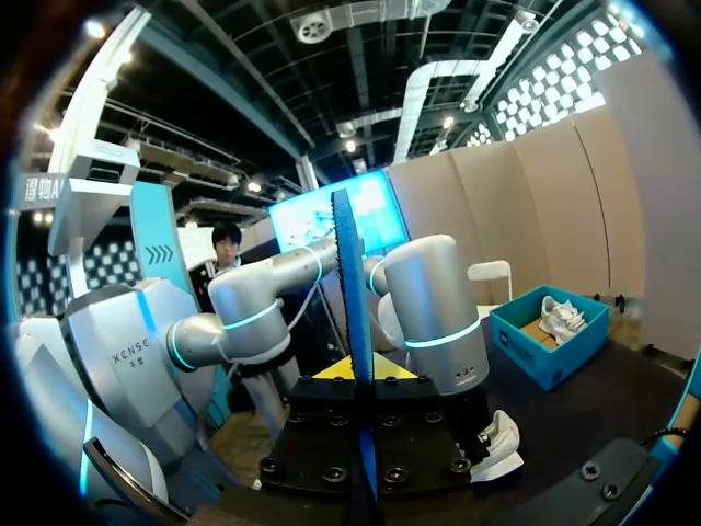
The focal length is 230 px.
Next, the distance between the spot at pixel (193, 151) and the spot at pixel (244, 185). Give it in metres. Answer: 1.85 metres
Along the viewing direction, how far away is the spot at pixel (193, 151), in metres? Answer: 3.07 metres
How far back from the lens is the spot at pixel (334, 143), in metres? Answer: 5.06 metres
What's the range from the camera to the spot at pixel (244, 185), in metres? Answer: 4.88 metres
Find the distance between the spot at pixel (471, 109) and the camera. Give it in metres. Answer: 4.19 metres
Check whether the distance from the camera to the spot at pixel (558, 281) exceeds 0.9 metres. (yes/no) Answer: yes
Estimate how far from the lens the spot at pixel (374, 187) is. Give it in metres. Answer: 1.85 metres
